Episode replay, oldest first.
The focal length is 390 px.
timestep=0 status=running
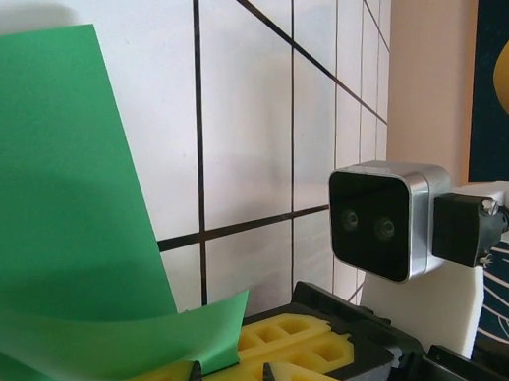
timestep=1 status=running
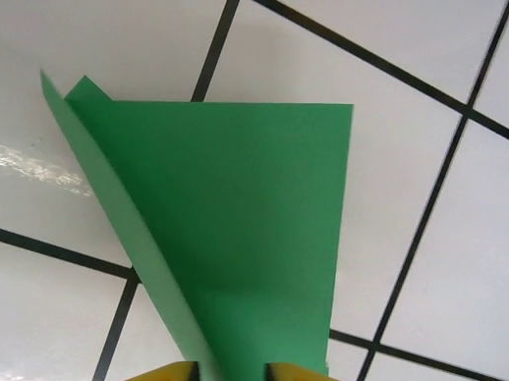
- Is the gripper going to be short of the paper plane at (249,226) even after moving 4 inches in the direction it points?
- No.
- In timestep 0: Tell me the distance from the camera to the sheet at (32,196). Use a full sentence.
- As far as I can tell, the sheet at (32,196) is 3.5 inches from the camera.
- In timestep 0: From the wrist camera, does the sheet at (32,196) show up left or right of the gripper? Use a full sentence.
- The lateral correction needed for the sheet at (32,196) is to the left.
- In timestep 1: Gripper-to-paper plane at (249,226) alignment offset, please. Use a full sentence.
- You point straight at the paper plane at (249,226) after moving 0.2 inches right and 0.7 inches up.
